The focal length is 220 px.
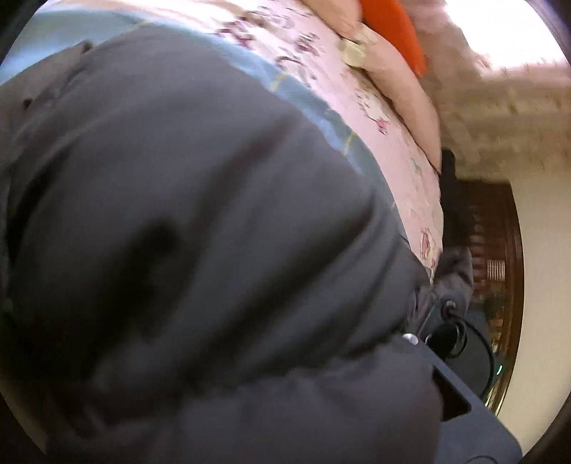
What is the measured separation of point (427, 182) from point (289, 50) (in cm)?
65.5

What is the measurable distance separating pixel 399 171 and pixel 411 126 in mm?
234

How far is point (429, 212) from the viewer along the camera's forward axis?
0.619 m

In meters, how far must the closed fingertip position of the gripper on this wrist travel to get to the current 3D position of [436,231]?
0.780

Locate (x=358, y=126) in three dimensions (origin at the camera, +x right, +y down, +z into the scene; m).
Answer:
(0.122, -0.169, 0.326)

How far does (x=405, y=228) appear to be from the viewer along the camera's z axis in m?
0.412

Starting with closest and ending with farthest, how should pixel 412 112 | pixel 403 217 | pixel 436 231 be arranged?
1. pixel 403 217
2. pixel 412 112
3. pixel 436 231

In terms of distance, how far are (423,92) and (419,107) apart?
14.2 centimetres

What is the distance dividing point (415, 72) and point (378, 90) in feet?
1.119

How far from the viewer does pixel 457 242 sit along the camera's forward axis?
740 mm

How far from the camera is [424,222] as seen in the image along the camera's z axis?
0.546m

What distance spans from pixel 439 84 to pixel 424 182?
54.5 centimetres

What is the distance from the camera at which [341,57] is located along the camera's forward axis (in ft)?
1.185

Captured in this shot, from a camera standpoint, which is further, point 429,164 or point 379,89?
point 429,164

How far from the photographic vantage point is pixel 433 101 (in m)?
0.740

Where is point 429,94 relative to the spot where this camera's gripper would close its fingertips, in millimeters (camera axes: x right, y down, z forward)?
(674, -657, 587)

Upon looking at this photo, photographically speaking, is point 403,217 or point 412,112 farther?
point 412,112

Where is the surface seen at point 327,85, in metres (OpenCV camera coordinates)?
(0.063, -0.213, 0.275)

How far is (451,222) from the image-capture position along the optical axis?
72.7 centimetres

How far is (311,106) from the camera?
21.7cm

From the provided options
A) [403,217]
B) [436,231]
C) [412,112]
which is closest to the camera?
[403,217]

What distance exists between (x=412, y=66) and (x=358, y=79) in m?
0.411

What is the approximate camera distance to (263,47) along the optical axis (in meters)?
0.188

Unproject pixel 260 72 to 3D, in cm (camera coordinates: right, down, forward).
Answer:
(-2.4, -14.7, 16.9)

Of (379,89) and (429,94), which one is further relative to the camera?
(429,94)
